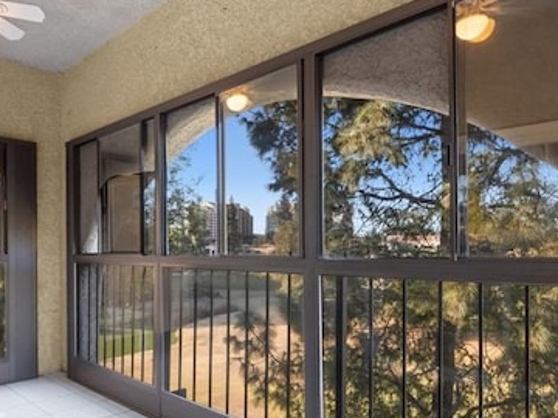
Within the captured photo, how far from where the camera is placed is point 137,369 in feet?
11.7

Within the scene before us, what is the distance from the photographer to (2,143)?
4116mm

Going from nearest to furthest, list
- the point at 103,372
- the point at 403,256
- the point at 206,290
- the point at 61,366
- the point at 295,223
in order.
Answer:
the point at 403,256 → the point at 295,223 → the point at 206,290 → the point at 103,372 → the point at 61,366

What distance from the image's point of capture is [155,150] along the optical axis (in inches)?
131

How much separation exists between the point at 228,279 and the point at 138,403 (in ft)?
4.41

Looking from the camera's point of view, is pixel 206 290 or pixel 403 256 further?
pixel 206 290

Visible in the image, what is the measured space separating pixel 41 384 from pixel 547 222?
434 centimetres

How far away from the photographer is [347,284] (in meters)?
2.26

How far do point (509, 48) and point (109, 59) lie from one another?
3356 mm

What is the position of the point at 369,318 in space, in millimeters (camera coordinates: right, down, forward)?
(466, 578, 2224)

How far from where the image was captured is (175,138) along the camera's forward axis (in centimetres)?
330

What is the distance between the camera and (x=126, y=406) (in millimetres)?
3364

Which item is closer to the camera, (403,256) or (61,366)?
(403,256)

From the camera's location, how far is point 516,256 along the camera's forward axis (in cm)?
169

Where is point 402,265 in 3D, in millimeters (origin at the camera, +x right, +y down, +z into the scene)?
(550, 263, 1955)

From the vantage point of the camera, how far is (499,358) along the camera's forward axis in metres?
1.86

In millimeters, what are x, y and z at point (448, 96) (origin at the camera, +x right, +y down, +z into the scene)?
(703, -461, 1889)

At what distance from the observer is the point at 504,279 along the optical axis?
5.51ft

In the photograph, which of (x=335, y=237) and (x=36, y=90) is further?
(x=36, y=90)

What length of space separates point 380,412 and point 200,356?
145 centimetres

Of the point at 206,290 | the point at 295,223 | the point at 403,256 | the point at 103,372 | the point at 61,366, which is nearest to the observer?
the point at 403,256

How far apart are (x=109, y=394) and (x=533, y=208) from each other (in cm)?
351

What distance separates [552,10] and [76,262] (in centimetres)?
410
